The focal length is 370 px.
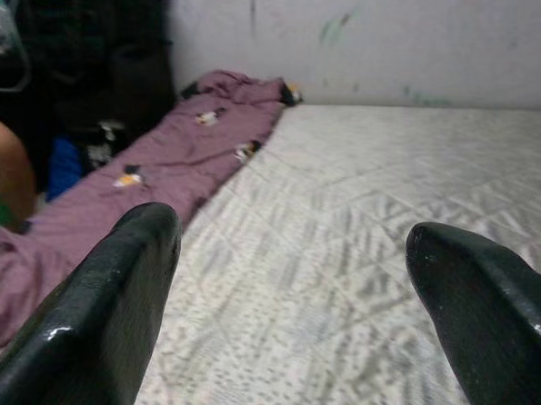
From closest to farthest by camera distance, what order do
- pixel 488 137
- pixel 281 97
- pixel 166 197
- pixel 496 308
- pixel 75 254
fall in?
pixel 496 308 < pixel 75 254 < pixel 166 197 < pixel 488 137 < pixel 281 97

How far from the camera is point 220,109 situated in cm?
132.6

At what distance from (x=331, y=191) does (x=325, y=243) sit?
0.660ft

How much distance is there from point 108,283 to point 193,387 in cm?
47.7

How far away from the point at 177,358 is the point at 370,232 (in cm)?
41.7

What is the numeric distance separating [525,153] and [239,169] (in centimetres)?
75.7

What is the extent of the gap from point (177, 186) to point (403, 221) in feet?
1.690

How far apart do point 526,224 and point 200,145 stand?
32.84 inches

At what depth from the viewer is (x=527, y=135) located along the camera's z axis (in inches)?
41.23

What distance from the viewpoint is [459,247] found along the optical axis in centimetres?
7.9

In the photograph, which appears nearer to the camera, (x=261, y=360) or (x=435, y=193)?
(x=261, y=360)

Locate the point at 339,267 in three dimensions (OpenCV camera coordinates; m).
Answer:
(0.121, 0.115, 0.644)

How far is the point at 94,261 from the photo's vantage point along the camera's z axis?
6.8cm

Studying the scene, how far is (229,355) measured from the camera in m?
0.511

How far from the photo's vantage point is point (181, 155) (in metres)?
1.030

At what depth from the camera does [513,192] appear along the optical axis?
80.3cm

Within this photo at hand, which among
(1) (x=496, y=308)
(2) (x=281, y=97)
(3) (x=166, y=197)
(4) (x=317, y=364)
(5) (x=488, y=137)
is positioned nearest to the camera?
(1) (x=496, y=308)

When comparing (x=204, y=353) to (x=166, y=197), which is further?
(x=166, y=197)

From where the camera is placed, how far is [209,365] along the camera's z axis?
502mm

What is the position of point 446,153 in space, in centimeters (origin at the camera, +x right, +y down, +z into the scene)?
(47.6, -13.1, 99.0)

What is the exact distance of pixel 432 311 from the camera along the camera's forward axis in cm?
9.0

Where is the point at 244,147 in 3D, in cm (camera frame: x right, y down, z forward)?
(-7.6, -15.7, 106.0)

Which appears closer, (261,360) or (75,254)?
(261,360)
